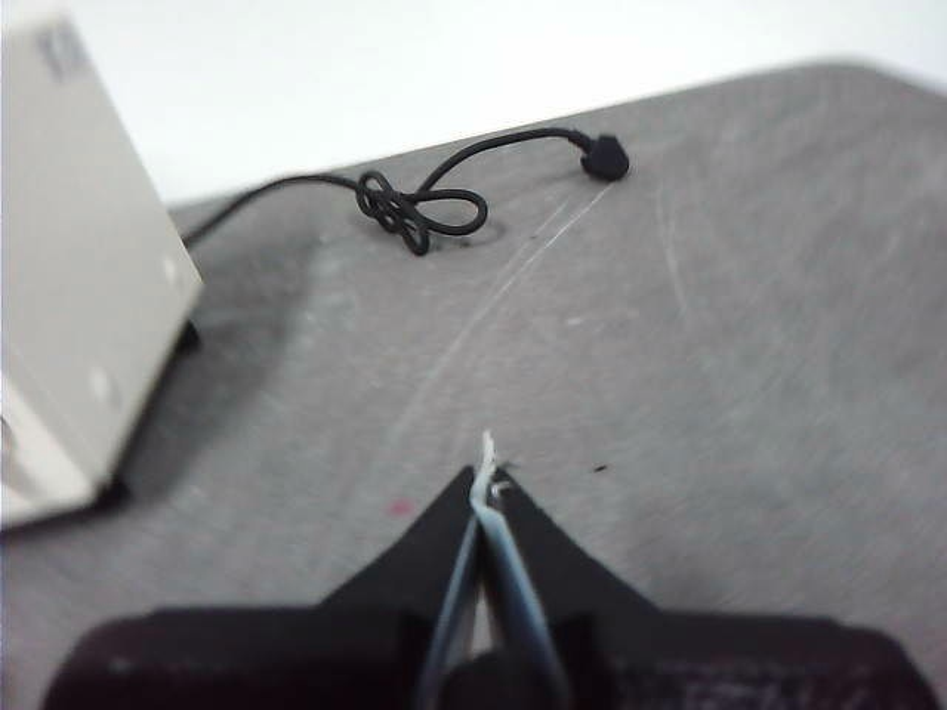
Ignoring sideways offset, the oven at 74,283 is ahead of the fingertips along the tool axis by 19.4cm.
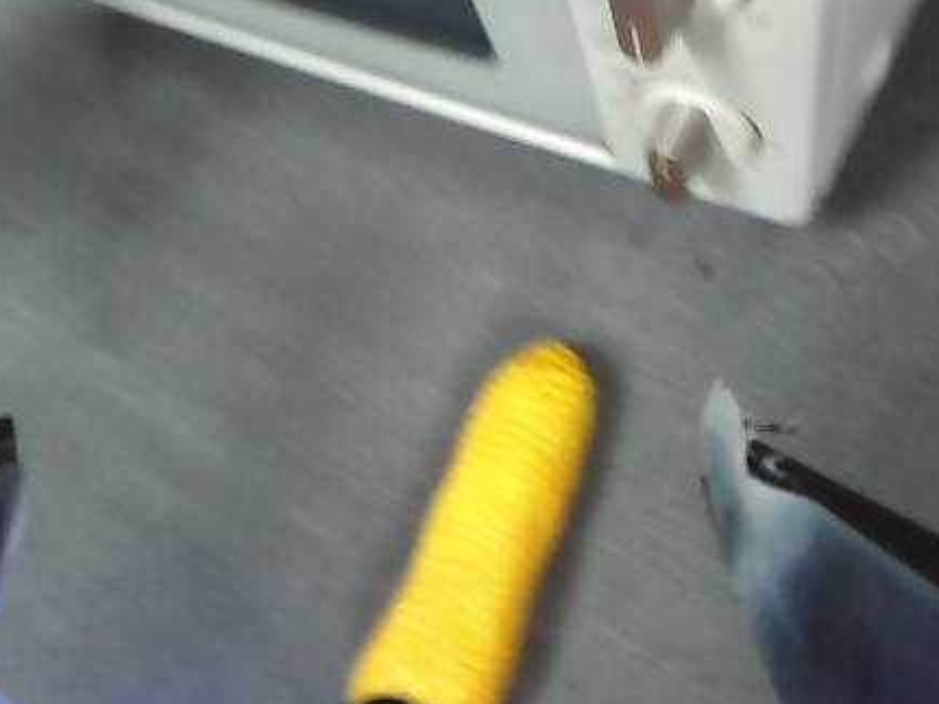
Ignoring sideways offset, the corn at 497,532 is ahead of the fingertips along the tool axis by 13.7cm.
